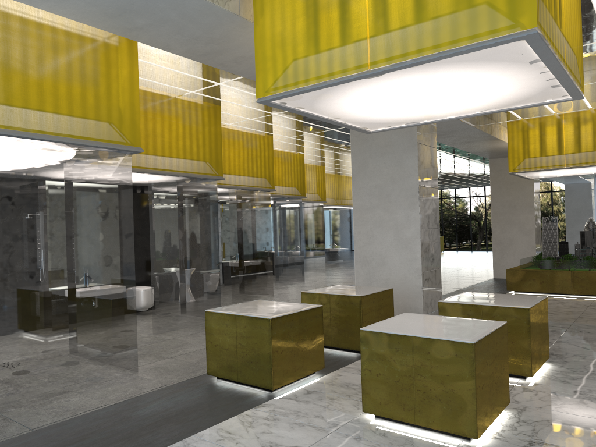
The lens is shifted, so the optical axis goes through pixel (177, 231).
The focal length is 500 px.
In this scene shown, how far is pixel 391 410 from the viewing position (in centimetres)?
601

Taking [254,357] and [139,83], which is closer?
[254,357]

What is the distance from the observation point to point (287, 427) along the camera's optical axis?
609 centimetres

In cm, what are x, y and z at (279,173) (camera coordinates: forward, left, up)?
(2134, -438, 249)

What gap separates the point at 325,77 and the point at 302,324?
3.84 metres

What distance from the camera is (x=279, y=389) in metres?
7.51

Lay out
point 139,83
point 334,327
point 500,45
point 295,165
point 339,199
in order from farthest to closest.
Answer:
point 339,199 → point 295,165 → point 139,83 → point 334,327 → point 500,45

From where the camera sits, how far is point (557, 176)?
61.1 feet

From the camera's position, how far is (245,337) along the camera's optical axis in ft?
24.8

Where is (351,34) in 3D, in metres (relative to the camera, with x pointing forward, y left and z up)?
(5.66, -2.00, 2.24)

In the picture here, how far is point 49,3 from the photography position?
6.27m

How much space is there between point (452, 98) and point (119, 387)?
6.44 metres

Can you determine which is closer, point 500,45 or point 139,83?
point 500,45

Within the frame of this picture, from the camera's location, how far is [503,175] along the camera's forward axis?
22.1m

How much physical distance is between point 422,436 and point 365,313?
154 inches

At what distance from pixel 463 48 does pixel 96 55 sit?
5.33 m

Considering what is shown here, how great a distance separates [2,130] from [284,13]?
13.3ft

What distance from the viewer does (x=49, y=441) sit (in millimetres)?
5877

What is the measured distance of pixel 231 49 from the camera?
8.03 meters

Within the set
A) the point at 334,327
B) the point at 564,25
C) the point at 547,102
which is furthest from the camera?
the point at 334,327

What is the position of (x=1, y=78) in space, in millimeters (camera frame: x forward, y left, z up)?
(6917, 2441, 2127)

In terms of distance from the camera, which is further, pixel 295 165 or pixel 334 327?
pixel 295 165

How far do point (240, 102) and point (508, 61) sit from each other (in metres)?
8.49
